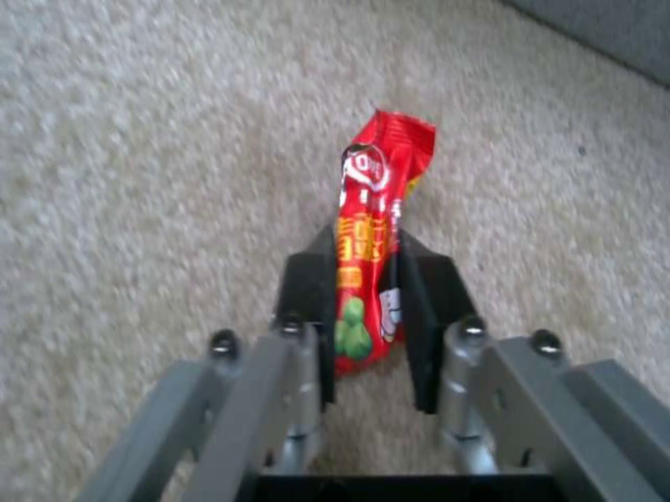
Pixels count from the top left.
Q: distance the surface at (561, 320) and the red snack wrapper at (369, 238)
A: 4.2 in
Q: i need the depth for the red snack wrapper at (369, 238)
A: 4.6 in
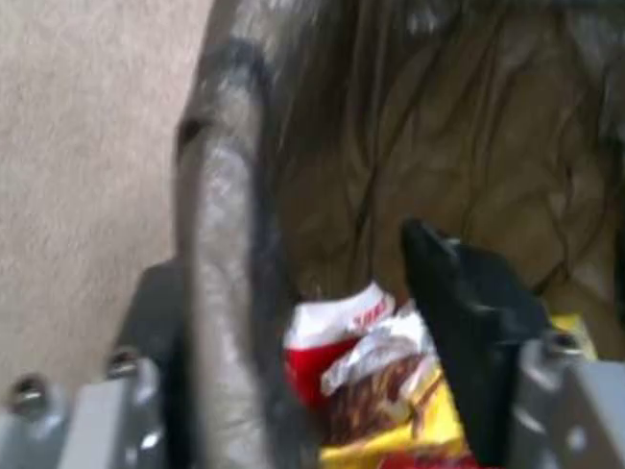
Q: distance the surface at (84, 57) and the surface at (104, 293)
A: 5.6 in
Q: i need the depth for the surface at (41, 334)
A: 11.8 in
